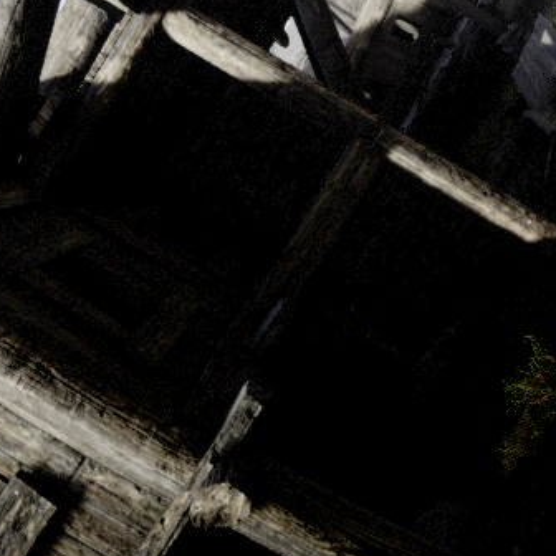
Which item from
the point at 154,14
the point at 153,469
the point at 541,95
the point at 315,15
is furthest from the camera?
the point at 541,95

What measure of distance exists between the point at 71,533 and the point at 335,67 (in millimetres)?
6247

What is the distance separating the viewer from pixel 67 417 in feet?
11.7

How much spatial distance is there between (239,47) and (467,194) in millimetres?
2882

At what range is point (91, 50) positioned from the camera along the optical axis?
32.8 feet

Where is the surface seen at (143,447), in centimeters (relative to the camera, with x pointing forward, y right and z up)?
(358, -78, -97)

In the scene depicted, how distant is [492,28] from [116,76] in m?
9.43

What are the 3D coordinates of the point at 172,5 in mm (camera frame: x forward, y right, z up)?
(5347, -1110, 2881)

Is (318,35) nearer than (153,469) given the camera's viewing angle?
No

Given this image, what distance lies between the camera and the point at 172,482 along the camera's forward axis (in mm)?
3573

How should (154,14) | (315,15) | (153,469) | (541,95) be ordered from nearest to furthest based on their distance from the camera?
(153,469)
(154,14)
(315,15)
(541,95)

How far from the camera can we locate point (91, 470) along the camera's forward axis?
372cm

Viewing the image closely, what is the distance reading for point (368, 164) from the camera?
213 inches

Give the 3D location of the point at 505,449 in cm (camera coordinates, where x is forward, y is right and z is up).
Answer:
(595, 251, -183)

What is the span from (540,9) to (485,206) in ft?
42.4

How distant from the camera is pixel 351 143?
17.7 ft

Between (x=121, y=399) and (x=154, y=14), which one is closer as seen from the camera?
(x=121, y=399)

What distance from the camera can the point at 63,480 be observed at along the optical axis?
12.3ft

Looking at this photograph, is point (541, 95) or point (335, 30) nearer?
point (335, 30)

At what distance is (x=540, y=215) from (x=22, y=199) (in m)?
5.26

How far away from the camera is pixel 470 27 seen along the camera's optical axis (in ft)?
46.7

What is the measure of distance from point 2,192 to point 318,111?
123 inches

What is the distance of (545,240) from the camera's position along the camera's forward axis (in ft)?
17.5
